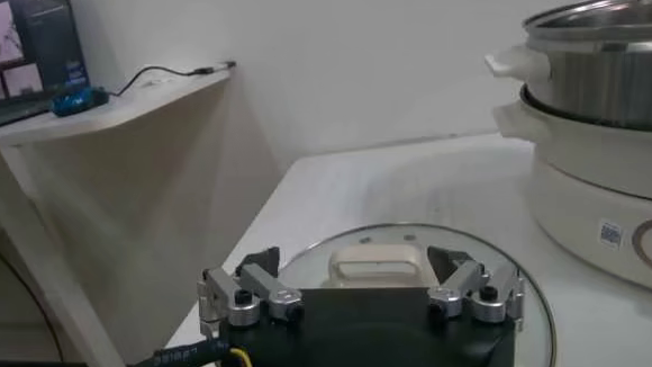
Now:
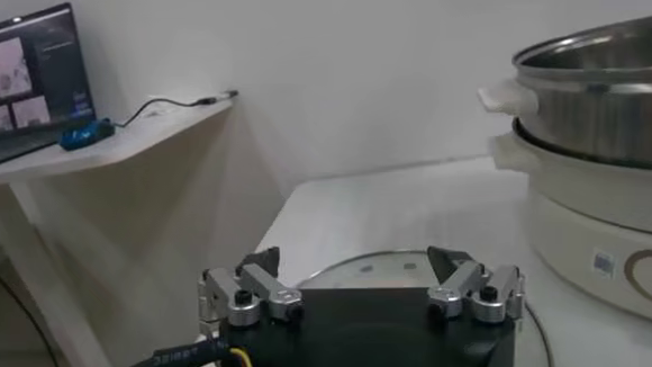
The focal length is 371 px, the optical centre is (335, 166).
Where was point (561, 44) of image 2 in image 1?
[575, 11]
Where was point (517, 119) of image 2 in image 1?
[525, 88]
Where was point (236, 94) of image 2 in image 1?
[234, 64]
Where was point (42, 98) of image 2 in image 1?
[34, 66]
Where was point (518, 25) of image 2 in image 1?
out of view
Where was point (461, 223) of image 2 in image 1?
[462, 197]
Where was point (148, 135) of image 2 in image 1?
[143, 102]
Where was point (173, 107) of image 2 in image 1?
[169, 76]
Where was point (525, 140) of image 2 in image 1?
[533, 107]
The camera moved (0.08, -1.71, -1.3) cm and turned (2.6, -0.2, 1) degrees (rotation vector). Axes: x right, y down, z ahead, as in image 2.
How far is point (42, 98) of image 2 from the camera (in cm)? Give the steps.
Same point in image 1: (34, 66)
Lens distortion: small
With the camera's turn undone = (34, 66) rotated by (-2.6, 0.2, -1) degrees = (38, 89)
Parallax in y = 89 - 98 = -9 px, too small to triangulate
Estimated depth: about 78.6 cm
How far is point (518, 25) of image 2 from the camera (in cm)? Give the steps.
Same point in image 1: out of view, so can't triangulate
Estimated depth: about 62.0 cm
